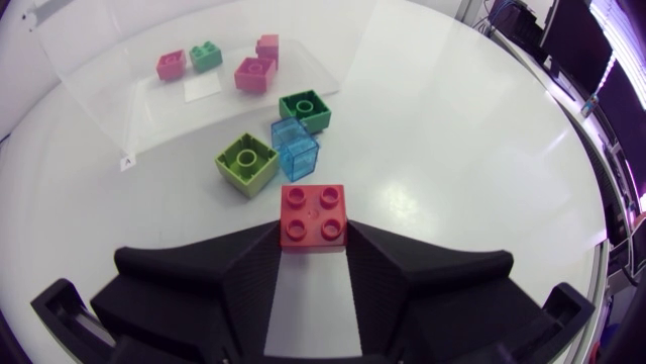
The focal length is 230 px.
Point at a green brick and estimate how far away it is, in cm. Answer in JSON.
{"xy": [301, 105], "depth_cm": 18.4}
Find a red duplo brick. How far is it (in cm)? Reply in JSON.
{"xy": [313, 203], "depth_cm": 10.8}
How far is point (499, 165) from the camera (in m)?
0.196
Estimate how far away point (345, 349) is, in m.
0.102
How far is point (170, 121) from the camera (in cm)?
15.9
